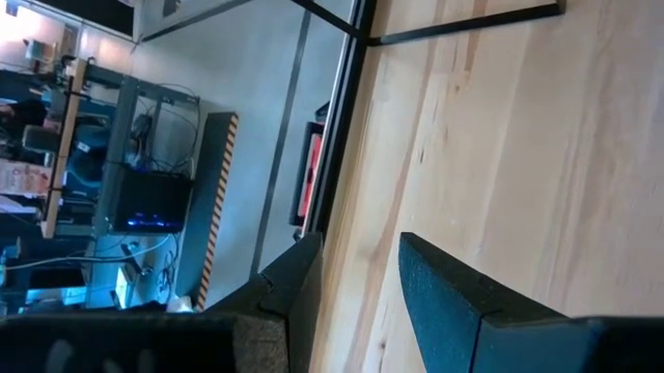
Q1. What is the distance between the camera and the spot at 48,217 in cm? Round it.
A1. 234 cm

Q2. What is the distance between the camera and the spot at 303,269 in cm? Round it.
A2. 8 cm

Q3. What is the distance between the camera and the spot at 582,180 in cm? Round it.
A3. 25 cm

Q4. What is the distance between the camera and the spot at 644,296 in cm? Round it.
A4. 22 cm

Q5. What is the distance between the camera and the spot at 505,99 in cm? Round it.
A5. 29 cm

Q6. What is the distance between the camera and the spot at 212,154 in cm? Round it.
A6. 254 cm

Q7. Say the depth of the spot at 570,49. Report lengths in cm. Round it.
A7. 26 cm

